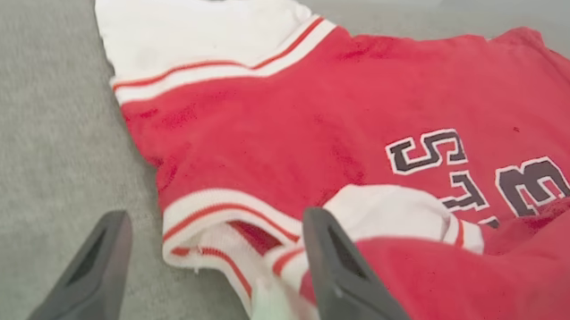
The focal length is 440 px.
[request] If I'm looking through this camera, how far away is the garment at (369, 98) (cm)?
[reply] I'd estimate 28 cm.
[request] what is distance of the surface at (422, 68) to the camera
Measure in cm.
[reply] Its depth is about 33 cm.
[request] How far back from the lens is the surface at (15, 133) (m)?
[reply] I'd estimate 0.19 m.
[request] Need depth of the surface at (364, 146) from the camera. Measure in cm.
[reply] The camera is 25 cm from the surface at (364, 146).
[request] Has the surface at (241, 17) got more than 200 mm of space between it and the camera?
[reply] yep
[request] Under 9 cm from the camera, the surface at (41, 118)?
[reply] nope
